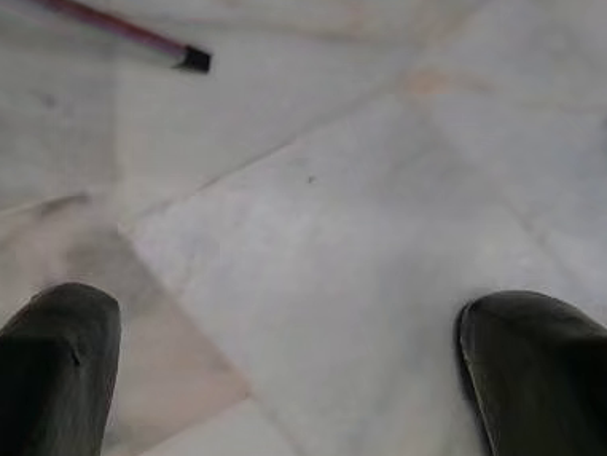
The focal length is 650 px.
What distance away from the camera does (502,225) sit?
0.658 metres

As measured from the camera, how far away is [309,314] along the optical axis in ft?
2.225

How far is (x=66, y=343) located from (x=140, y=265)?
0.656m

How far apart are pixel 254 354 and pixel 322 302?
3.65 inches

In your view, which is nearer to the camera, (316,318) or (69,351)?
(69,351)

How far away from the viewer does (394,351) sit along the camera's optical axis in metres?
0.663

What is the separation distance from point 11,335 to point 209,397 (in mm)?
644

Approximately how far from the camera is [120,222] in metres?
0.716

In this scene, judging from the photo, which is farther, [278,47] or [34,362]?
[278,47]

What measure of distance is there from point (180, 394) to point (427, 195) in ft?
1.103

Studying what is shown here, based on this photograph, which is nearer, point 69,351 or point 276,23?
point 69,351

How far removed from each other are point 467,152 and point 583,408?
618mm

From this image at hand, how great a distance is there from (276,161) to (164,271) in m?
0.170

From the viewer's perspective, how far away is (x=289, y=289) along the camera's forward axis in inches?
26.88

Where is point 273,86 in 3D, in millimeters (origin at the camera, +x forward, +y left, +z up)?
(694, 33, 147)

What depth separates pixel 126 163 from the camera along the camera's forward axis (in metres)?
0.717

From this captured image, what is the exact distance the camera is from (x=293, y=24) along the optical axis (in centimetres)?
69.4

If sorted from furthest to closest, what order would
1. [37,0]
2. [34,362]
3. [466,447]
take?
[466,447] > [37,0] > [34,362]

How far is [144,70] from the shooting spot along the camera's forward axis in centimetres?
71.6

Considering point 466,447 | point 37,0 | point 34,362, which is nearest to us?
point 34,362

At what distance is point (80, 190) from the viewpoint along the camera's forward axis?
725 mm

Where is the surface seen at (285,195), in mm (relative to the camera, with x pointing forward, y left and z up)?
(688, 19, 33)

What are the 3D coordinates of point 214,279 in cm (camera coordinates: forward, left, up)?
(69.6, 9.6, -5.6)
